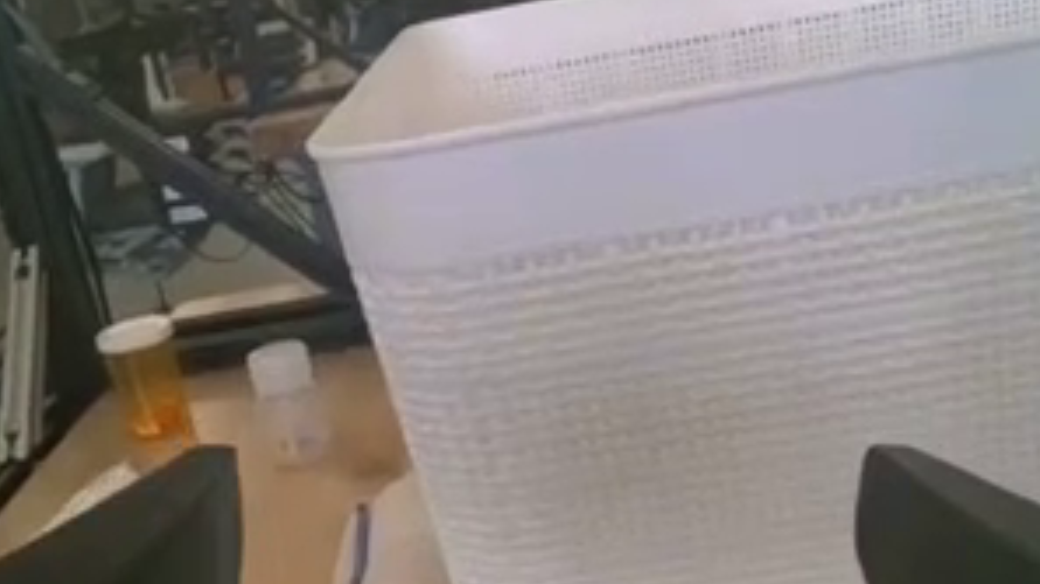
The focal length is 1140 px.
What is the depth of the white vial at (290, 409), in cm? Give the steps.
Real span ≈ 6.9 cm
Edge pixels: (270, 343), (308, 463)
Span in the image = √((308 - 270)² + (463 - 343)²) = 126 px
Depth = focal length × real span / span in the image = 1140 × 6.9 / 126 = 62.4 cm
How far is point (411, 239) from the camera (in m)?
0.210
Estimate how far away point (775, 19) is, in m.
0.409
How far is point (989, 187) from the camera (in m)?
0.202
